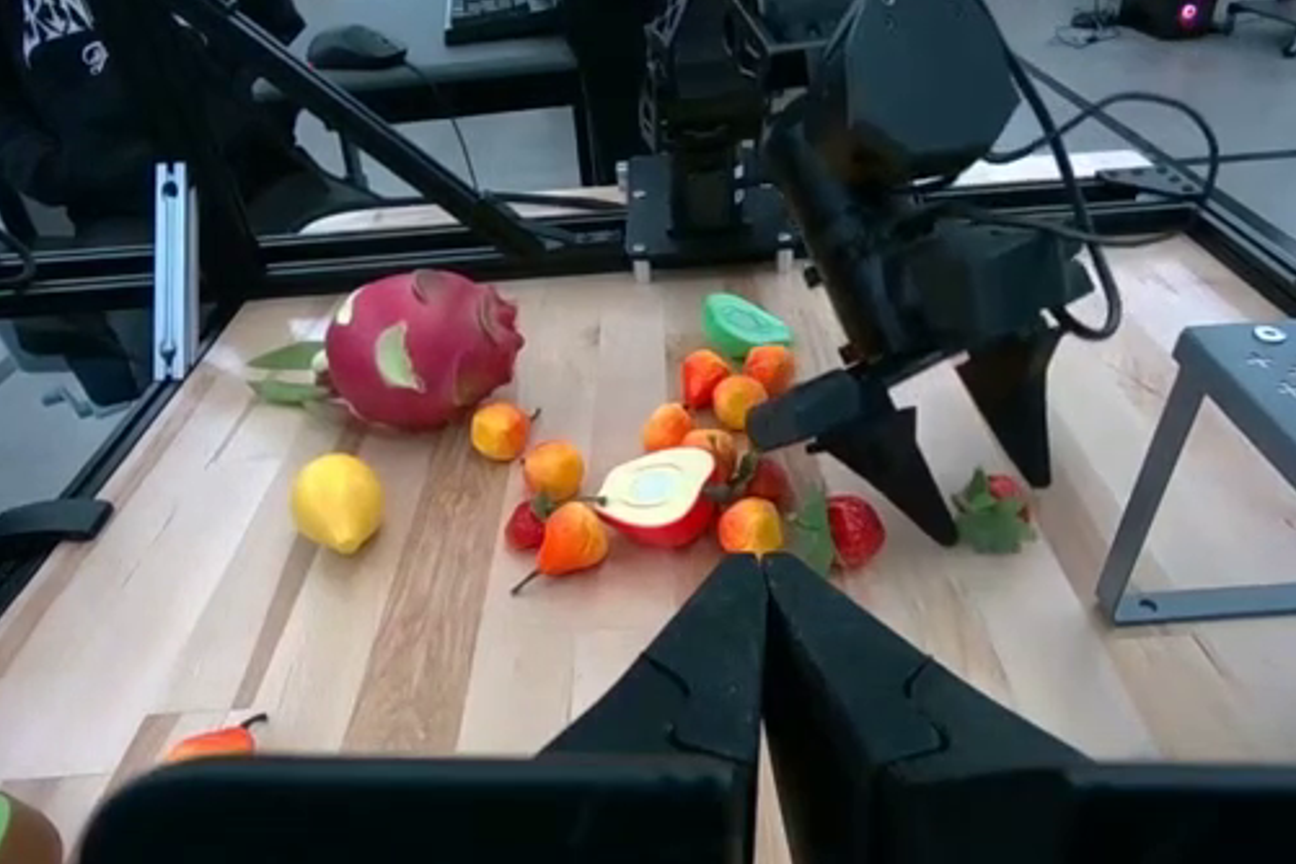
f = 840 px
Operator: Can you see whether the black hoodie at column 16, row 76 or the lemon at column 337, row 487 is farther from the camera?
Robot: I think the black hoodie.
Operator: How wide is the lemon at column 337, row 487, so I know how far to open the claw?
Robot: Close to 0.045 m.
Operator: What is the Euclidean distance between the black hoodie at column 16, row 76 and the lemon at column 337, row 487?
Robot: Just about 1.040 m.
